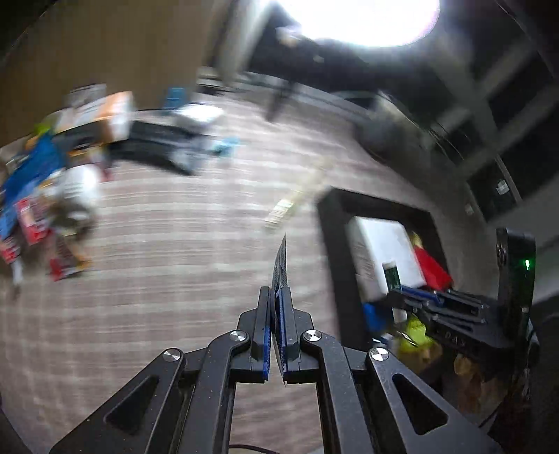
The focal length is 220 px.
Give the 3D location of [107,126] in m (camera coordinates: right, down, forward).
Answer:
(-0.208, -0.135, 0.177)

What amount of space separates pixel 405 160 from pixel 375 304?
1.638 ft

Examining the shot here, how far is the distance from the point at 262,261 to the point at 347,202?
16.3cm

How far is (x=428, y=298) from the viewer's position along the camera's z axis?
0.15 metres

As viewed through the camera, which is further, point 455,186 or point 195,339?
point 455,186

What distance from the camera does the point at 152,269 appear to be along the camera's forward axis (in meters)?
0.18

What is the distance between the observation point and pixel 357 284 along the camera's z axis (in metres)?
0.23

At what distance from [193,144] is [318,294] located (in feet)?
0.81

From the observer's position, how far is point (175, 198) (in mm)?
218

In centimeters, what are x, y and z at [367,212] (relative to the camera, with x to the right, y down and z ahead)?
(14.9, -3.9, 33.5)

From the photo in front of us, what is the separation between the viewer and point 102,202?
179 millimetres

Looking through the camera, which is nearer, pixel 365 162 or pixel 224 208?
pixel 224 208

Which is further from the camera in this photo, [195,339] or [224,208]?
[224,208]

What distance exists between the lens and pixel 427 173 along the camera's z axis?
0.59 metres

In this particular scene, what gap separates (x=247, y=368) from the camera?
0.212 feet

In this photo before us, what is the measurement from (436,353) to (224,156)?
49.7 cm

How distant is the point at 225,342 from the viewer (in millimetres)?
73
